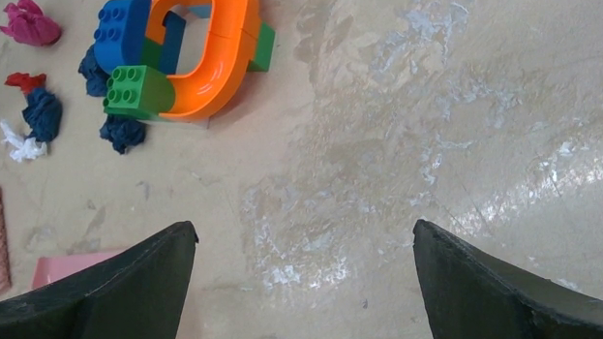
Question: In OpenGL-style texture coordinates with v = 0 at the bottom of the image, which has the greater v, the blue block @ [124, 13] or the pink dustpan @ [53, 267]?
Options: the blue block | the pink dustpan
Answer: the blue block

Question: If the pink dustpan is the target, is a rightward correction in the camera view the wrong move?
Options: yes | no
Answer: yes

